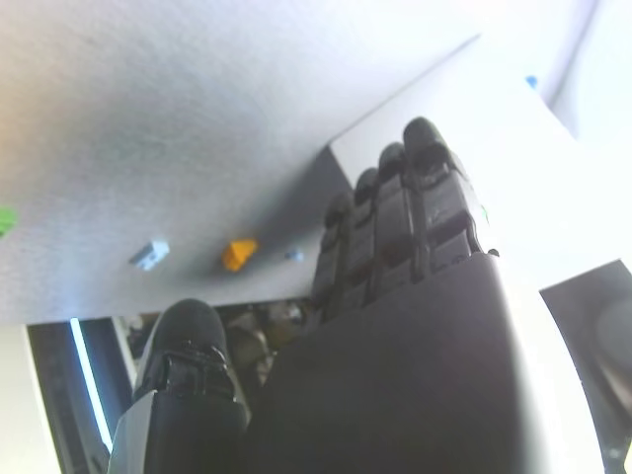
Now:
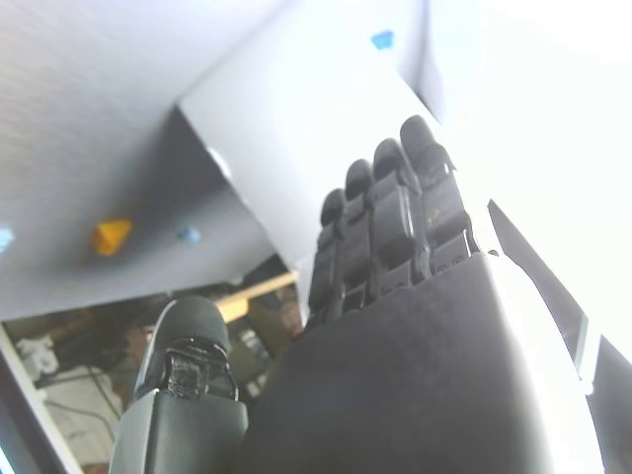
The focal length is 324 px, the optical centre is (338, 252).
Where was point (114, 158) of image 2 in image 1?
[263, 189]
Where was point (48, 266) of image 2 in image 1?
[182, 274]
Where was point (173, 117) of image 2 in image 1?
[322, 155]
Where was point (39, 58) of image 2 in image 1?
[237, 105]
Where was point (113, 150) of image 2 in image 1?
[265, 182]
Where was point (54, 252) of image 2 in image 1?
[191, 263]
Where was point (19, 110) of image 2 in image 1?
[207, 147]
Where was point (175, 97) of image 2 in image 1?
[329, 138]
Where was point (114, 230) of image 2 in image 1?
[241, 248]
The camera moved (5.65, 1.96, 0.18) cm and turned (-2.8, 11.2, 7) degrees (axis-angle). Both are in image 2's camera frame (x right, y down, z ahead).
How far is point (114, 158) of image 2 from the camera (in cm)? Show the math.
Same point in image 1: (263, 189)
Lens distortion: small
Without the rotation = (263, 189) rotated by (2.8, -11.2, -7) degrees = (182, 182)
Parallax in x = 182 - 114 = 68 px
Pixels from centre = 182 - 338 = -156 px
Depth = (focal length * move right - pixels from centre * move ahead) / parallax = (324 * 5.65 - (-156) * 0.18) / 68 = (1830.6 - (-28.08)) / 68 = 1858.68 / 68 = 27.3 cm
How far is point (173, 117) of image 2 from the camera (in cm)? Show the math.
Same point in image 1: (322, 155)
Lens distortion: small
Without the rotation = (322, 155) rotated by (2.8, -11.2, -7) degrees = (243, 141)
Parallax in x = 243 - 173 = 70 px
Pixels from centre = 243 - 338 = -95 px
Depth = (focal length * move right - pixels from centre * move ahead) / parallax = (324 * 5.65 - (-95) * 0.18) / 70 = (1830.6 - (-17.1)) / 70 = 1847.7 / 70 = 26.4 cm
